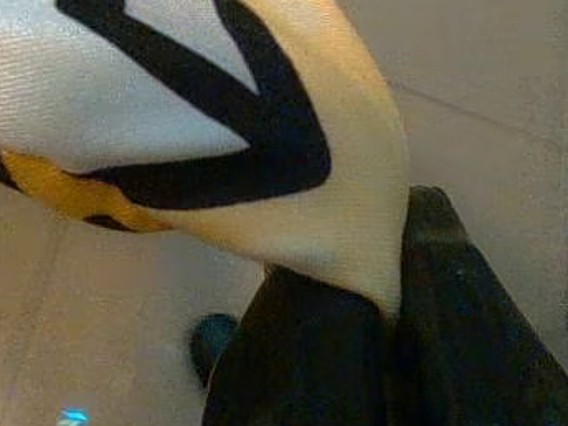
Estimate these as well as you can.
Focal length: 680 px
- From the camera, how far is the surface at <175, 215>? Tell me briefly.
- Maybe 6.7 cm.
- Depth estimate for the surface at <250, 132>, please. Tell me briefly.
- That's 6.1 cm.
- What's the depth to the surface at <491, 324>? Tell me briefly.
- I'd estimate 6.4 cm.
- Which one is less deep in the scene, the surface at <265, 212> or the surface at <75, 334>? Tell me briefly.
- That would be the surface at <265, 212>.
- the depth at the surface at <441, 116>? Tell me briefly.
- Its depth is about 79.6 cm.
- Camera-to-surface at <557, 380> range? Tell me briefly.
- Looks like 6.5 cm.
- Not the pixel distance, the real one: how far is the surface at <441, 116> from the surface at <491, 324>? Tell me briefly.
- 76.1 cm
